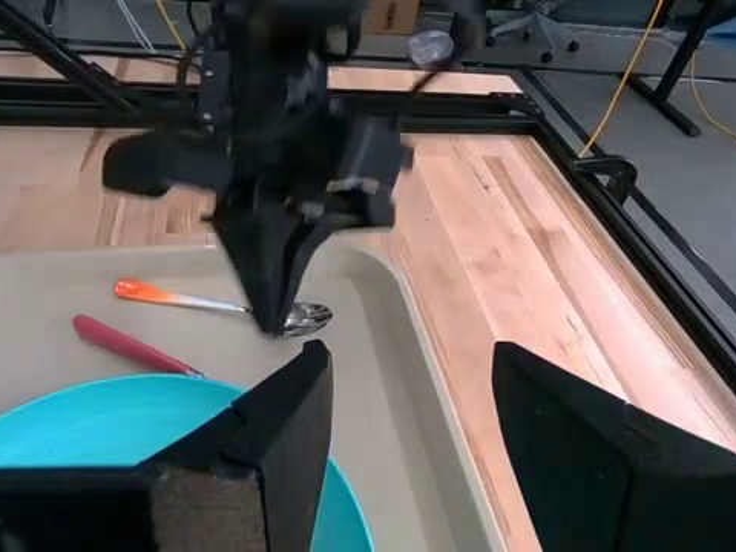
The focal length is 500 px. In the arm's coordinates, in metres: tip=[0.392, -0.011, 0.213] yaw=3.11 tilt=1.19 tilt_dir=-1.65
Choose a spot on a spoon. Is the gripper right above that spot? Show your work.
Spoon: pixel (218, 301)
Where the gripper would land: below the picture
Offset right in the picture ~ -0.109 m
Offset up in the picture ~ 0.210 m
Picture right, in the arm's axes = (cos(yaw), sin(yaw)) = (cos(3.11), sin(3.11)) = (-1.000, 0.032)
Picture up, in the arm's axes = (-sin(yaw), cos(yaw)) = (-0.032, -1.000)
Move = offset right * picture right + offset up * picture up = -0.109 * (-1.000, 0.032) + 0.210 * (-0.032, -1.000) = (0.102, -0.213) m
Target = tip + move = (0.392, -0.011) + (0.102, -0.213) = (0.494, -0.224) m
Distance to move = sqrt(0.102**2 + (-0.213)**2) = 0.236 m
Lined up (within 0.02 m)? 0.236 >= 0.02, so no
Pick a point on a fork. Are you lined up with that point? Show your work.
Fork: pixel (131, 345)
Where the gripper would land: below the picture
Offset right in the picture ~ -0.156 m
Offset up in the picture ~ 0.153 m
Picture right, in the arm's axes = (cos(yaw), sin(yaw)) = (cos(3.11), sin(3.11)) = (-1.000, 0.032)
Picture up, in the arm's axes = (-sin(yaw), cos(yaw)) = (-0.032, -1.000)
Move = offset right * picture right + offset up * picture up = -0.156 * (-1.000, 0.032) + 0.153 * (-0.032, -1.000) = (0.151, -0.158) m
Target = tip + move = (0.392, -0.011) + (0.151, -0.158) = (0.543, -0.169) m
Distance to move = sqrt(0.151**2 + (-0.158)**2) = 0.219 m
Lined up (within 0.02 m)? 0.219 >= 0.02, so no
